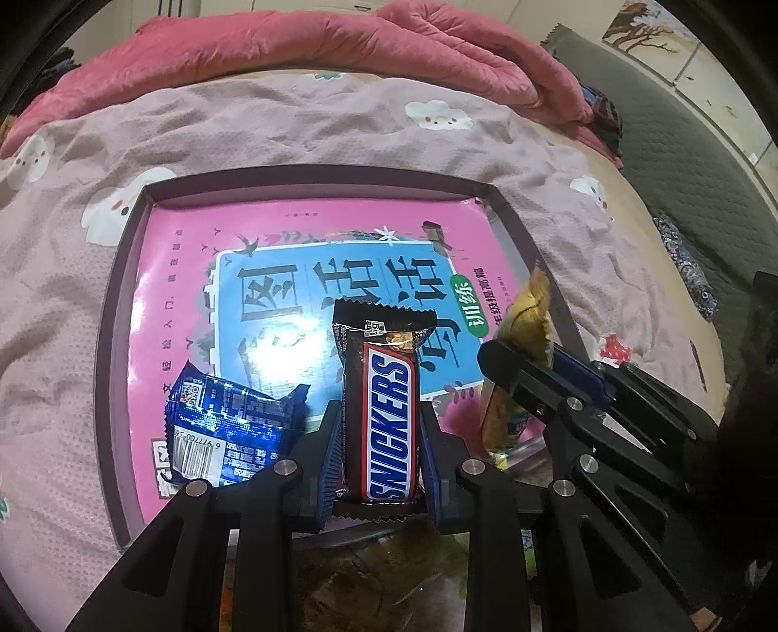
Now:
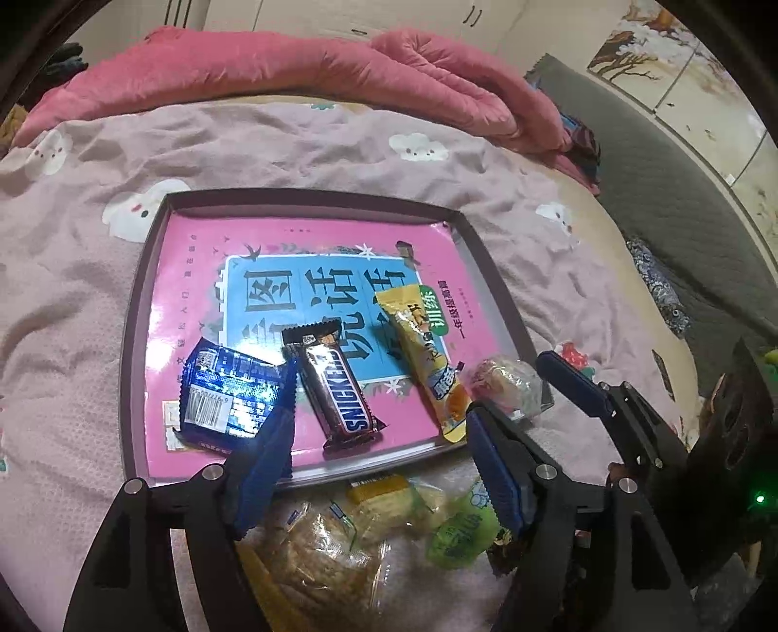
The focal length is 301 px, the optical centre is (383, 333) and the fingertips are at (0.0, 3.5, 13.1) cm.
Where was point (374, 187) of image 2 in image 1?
[391, 159]
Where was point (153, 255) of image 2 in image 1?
[130, 259]
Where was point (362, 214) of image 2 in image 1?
[379, 191]
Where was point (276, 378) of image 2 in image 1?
[279, 416]
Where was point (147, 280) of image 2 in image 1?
[124, 290]
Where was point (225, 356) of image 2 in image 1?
[214, 388]
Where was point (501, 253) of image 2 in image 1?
[541, 234]
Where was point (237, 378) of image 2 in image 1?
[230, 417]
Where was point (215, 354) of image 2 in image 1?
[202, 386]
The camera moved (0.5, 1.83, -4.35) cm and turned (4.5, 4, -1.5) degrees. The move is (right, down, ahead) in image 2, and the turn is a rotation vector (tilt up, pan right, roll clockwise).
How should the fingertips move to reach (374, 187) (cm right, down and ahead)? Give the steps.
Match in image 1: (391, 159)
Lens distortion: too large to triangulate
Depth by eye ≈ 29.9 cm
Right of the camera ≈ -1.0 cm
Down from the camera ≈ -15.8 cm
From the fingertips = (right, down, depth) − fingertips = (-1.0, -15.8, 29.9) − (0.0, 3.5, 13.1) = (-1.0, -19.3, 16.8) cm
If I closed now, would that point be between the fingertips? no
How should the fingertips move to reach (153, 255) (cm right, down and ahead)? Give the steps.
Match in image 1: (130, 259)
Lens distortion: too large to triangulate
Depth by eye ≈ 17.0 cm
Right of the camera ≈ -17.1 cm
Down from the camera ≈ -5.8 cm
From the fingertips = (right, down, depth) − fingertips = (-17.1, -5.8, 17.0) − (0.0, 3.5, 13.1) = (-17.1, -9.3, 3.9) cm
If I closed now, would that point be between the fingertips? no
